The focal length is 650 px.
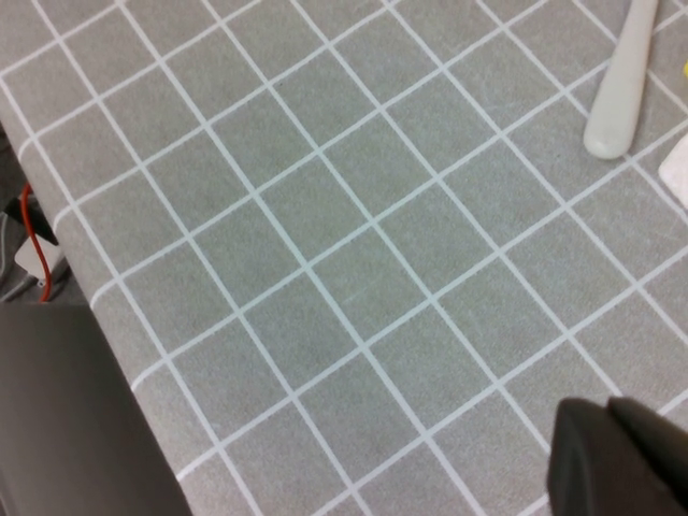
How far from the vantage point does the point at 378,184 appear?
322mm

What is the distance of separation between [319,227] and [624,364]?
0.151 meters

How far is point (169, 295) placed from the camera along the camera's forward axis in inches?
12.41

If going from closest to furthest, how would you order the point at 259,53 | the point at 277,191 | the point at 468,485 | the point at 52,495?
the point at 468,485, the point at 277,191, the point at 259,53, the point at 52,495

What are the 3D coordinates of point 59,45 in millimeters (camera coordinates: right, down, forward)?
(-155, -125, 362)

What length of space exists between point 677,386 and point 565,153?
11.8 centimetres

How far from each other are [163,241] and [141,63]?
104 mm

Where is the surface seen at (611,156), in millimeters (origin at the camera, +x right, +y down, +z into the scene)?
(126, -55, 309)

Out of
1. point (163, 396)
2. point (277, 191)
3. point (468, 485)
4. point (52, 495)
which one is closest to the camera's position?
point (468, 485)

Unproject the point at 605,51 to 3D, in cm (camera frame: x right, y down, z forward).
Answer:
(13.3, -11.2, 33.1)

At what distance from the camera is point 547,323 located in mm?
296

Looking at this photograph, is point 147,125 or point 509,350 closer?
point 509,350

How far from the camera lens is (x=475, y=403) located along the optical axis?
288 millimetres

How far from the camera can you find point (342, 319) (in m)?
0.304

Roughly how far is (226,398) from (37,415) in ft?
1.261

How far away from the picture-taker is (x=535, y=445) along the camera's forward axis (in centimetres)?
28.1

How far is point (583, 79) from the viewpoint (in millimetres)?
328

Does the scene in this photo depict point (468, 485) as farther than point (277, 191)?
No

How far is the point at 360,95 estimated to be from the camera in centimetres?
33.7

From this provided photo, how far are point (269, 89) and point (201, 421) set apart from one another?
17.2cm

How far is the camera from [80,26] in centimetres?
36.5

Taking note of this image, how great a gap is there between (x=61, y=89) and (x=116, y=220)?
0.280ft
